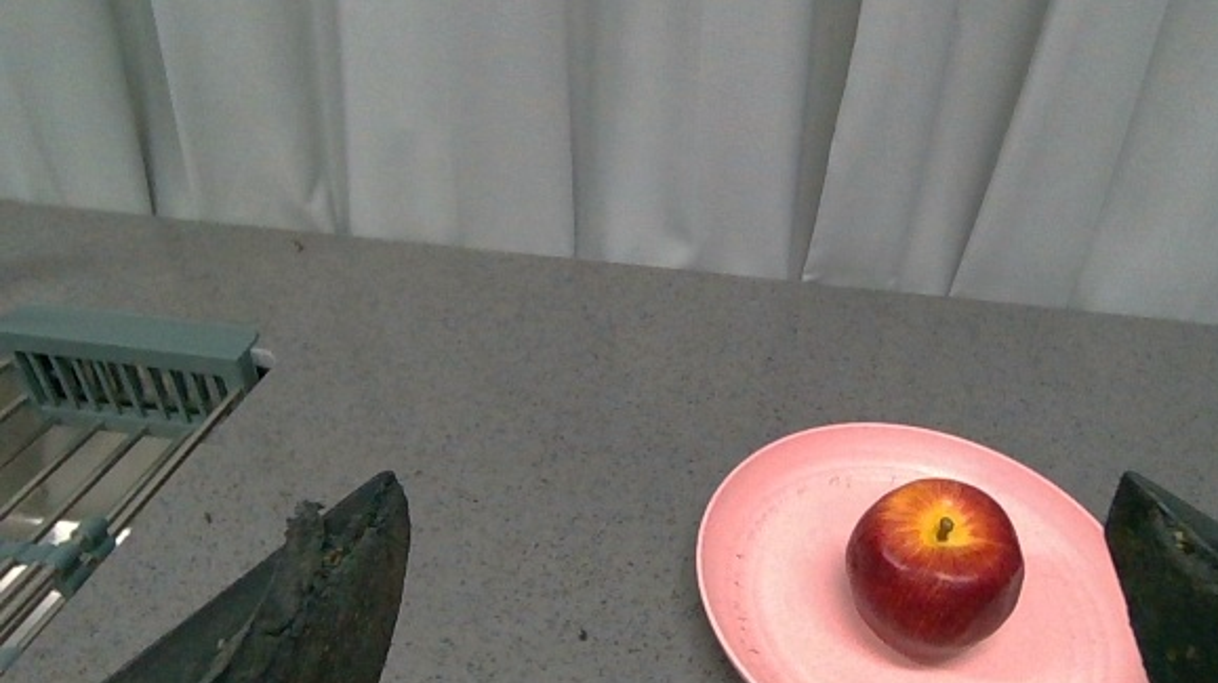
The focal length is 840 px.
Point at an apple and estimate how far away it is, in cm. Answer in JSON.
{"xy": [937, 566], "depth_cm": 37.4}
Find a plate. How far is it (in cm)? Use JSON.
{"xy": [800, 610], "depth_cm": 42.9}
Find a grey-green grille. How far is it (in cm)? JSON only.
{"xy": [127, 366], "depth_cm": 61.9}
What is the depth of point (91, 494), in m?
0.564
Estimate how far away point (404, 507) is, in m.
0.100
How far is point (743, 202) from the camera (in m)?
0.697
